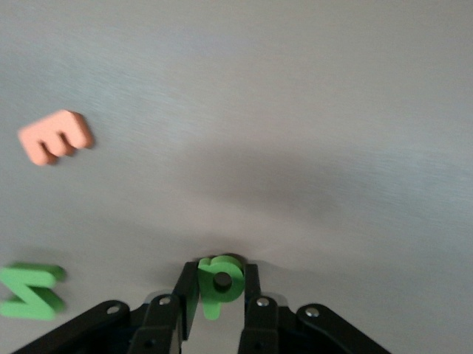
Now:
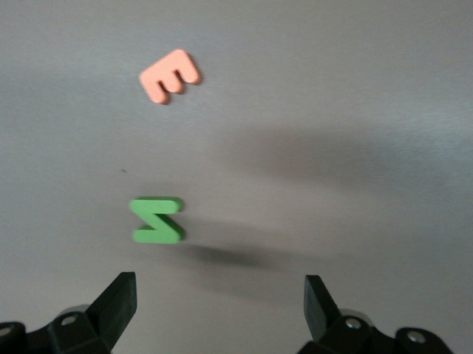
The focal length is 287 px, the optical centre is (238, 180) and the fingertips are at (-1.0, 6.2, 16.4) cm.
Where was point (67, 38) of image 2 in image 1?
out of view
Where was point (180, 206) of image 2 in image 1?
[59, 276]
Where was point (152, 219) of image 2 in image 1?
[23, 291]
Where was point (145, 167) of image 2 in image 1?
[23, 230]
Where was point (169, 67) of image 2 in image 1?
[54, 128]
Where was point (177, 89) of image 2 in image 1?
[61, 153]
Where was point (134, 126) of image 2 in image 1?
[12, 186]
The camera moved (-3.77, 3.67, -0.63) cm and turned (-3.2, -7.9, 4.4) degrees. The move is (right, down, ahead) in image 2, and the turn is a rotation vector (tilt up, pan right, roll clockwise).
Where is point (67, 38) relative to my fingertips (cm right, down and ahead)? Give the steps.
Match in image 1: out of view, so can't triangulate
Depth ≈ 17.7 cm
Right of the camera ≈ -10.7 cm
Down from the camera ≈ -8.8 cm
Offset = (right, down, depth) − fingertips = (-10.7, -8.8, 17.7) − (-1.0, 6.2, 16.4) = (-9.7, -15.0, 1.3) cm
Would closing now pinch that exact spot? no
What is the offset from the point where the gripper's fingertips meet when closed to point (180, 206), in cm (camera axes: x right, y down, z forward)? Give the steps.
Match in image 1: (59, 276)
Lens distortion: small
With the camera's turn undone = (59, 276) rotated by (3.2, 7.9, -4.4) degrees = (119, 263)
Shift in x = 119 − 180 = -61 px
Pixels from centre = 119 − 238 = -119 px
Depth = (focal length × move right − pixels from centre × move ahead) ÷ shift = (287 × (-3.77) − (-119) × (-0.63)) ÷ (-61) = (-1081.99 − 74.97) ÷ (-61) = -1156.96 ÷ (-61) = 19.0 cm
Right of the camera = (x − centre x) × depth ÷ focal length = (180 − 238) × 19.0 ÷ 287 = -3.8 cm
Down from the camera = (y − centre y) × depth ÷ focal length = (206 − 180) × 19.0 ÷ 287 = 1.7 cm
Offset = (right, down, depth) − fingertips = (-3.8, 1.7, 19.0) − (-1.0, 6.2, 16.4) = (-2.8, -4.5, 2.6) cm
Would closing now pinch that exact spot? no
